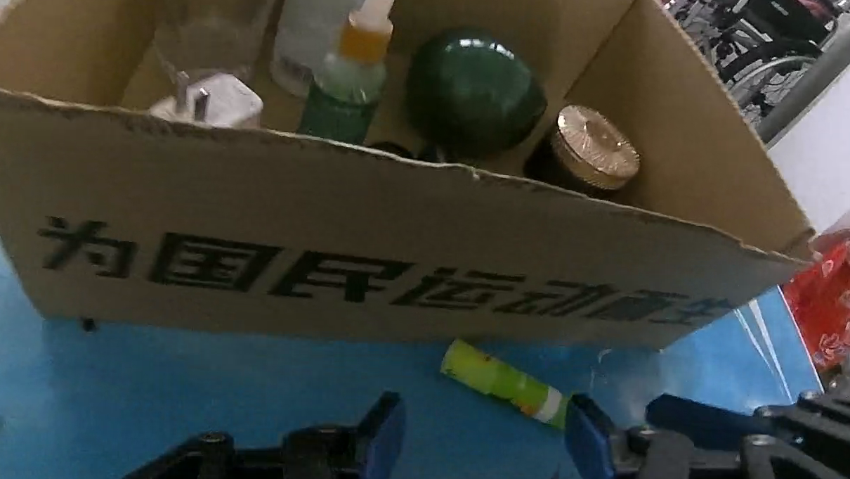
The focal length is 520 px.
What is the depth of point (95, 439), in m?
0.14
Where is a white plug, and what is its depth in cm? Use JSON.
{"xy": [210, 104], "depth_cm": 17.7}
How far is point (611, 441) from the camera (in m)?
0.10
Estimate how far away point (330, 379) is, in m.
0.20
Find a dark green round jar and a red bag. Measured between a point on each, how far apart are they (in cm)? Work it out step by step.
Dark green round jar: pixel (473, 91), depth ~ 27.0 cm
Red bag: pixel (845, 287), depth ~ 97.5 cm
Difference in the image plane ~ 82.3 cm
Depth difference = 97.5 - 27.0 = 70.5 cm
Total distance = sqrt(difference in the image plane**2 + depth difference**2) = sqrt(82.3**2 + 70.5**2) = 108.4 cm
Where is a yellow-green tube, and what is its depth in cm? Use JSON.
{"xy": [505, 380], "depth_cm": 21.9}
